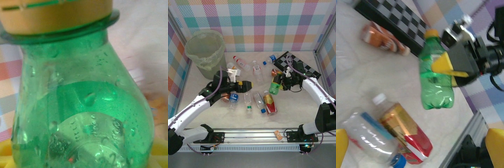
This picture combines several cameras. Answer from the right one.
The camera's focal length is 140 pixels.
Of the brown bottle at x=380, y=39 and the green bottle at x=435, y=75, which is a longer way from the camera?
That's the brown bottle.
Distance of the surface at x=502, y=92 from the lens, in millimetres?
Around 662 mm.
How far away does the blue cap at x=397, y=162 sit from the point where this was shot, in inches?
11.3 in, roughly.
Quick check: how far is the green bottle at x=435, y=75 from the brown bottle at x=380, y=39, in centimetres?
Best guess: 21.2 cm.
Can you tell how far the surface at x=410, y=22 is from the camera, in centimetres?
Roughly 53.5 cm from the viewpoint.
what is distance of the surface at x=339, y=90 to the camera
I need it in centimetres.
I'd say 29.7 cm.
